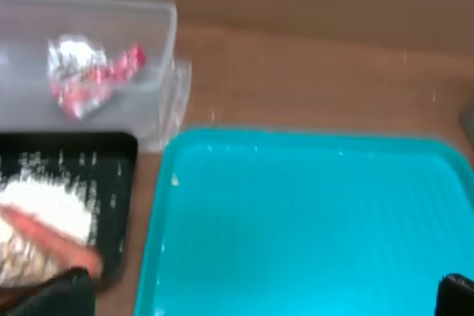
What forward advance puts the fingertips level with the teal tray located at (316, 226), in m? Answer: Close to 0.274 meters.
Give the horizontal offset in the image from the fingertips to the teal tray located at (316, 226). Give it in m. Answer: That's 0.057 meters right.
If I wanted my jaws lined up with the carrot located at (74, 254), how far would I slide sideways, in m? Answer: Around 0.182 meters left.
Along the approach axis only, how far from the fingertips to the carrot located at (74, 254), in m? Answer: 0.193 meters or so.
